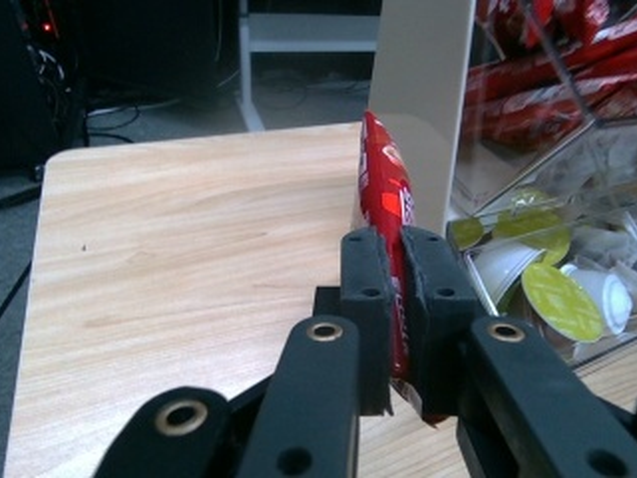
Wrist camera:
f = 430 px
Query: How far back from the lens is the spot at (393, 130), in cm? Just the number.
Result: 24.4
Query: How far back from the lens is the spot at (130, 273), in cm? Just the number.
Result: 34.2
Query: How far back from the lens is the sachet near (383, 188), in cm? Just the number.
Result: 13.8
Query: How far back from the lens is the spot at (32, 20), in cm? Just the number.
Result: 153.7
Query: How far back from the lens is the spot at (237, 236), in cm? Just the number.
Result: 38.2
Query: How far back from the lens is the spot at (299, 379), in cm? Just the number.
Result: 6.1
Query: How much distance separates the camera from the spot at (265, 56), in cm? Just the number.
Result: 214.1
